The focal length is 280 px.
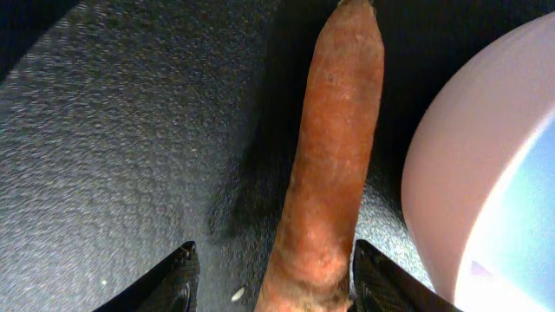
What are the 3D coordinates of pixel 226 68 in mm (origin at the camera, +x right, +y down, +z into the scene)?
(-15, -26, 83)

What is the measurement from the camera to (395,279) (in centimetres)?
6.6

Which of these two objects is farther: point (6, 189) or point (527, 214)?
point (527, 214)

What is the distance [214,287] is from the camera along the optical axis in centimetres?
11.1

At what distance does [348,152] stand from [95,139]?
75 mm

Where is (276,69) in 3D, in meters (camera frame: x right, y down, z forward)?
(-0.001, -0.026, 0.084)

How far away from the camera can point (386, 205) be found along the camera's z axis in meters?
0.11

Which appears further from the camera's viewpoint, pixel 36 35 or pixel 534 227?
pixel 534 227

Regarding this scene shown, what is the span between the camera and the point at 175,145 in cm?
8.9

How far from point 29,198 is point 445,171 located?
123 mm

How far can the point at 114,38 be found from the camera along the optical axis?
0.08 metres

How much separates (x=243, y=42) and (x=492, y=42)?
0.08 m

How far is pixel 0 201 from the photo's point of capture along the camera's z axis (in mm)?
89

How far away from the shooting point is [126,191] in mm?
93

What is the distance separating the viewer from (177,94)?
0.08 meters

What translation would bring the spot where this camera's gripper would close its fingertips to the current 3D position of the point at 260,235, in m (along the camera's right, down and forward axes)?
(-0.006, -0.004, 0.010)

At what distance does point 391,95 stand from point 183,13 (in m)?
0.07

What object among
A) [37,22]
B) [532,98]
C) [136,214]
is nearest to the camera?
[532,98]

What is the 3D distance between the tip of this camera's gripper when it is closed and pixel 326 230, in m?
0.03

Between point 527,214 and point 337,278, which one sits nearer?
point 337,278

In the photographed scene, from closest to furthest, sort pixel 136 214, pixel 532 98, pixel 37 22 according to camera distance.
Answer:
pixel 532 98 < pixel 37 22 < pixel 136 214

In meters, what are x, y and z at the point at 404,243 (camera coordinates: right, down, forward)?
(0.051, 0.036, 0.114)

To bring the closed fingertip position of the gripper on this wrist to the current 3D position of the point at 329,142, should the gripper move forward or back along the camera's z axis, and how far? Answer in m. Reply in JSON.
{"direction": "back", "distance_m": 0.020}

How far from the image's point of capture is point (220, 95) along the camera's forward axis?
0.09 m

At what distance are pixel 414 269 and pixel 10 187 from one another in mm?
151

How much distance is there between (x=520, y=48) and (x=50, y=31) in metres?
0.12

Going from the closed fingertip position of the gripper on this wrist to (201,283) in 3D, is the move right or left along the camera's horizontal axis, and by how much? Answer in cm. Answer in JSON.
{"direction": "left", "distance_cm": 2.9}
